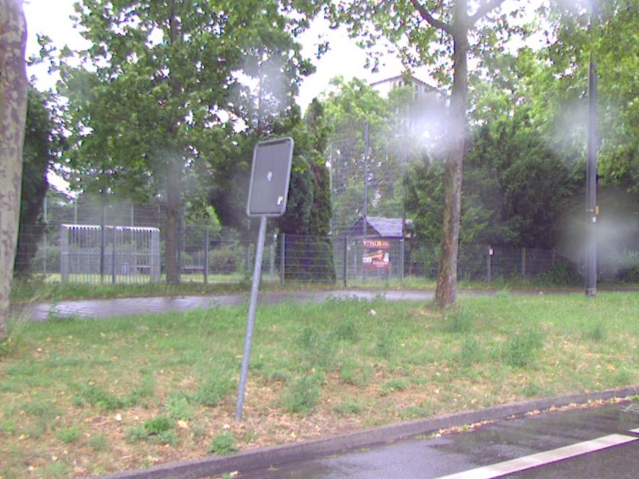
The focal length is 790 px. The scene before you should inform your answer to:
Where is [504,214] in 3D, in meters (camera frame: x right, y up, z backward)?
(6.95, 0.92, -29.53)

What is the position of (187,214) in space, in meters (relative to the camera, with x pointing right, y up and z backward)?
(-3.69, 0.67, -22.19)

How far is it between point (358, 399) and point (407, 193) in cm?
2226

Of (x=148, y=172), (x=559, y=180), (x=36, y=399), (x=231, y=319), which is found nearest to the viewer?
(x=36, y=399)

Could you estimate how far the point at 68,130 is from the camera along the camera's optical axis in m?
19.3

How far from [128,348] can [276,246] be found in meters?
14.9

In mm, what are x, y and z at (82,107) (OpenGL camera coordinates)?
(-5445, 2904, -18368)

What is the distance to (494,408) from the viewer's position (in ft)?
27.8

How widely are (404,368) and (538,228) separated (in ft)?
73.2

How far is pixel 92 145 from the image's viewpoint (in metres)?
21.0

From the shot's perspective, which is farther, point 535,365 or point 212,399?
point 535,365

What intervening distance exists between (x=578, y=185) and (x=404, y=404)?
26.7 meters

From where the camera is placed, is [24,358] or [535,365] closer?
[24,358]

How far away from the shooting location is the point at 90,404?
6843mm

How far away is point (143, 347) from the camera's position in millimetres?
9215

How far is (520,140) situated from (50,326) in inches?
890

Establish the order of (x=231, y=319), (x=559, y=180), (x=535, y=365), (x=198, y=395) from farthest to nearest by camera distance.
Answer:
(x=559, y=180)
(x=231, y=319)
(x=535, y=365)
(x=198, y=395)

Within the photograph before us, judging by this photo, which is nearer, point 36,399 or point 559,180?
point 36,399

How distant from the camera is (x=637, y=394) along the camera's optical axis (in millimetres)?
9902

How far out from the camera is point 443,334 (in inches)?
464

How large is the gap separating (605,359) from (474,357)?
2490mm

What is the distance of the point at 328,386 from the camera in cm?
839

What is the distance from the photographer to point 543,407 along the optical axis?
29.3 ft
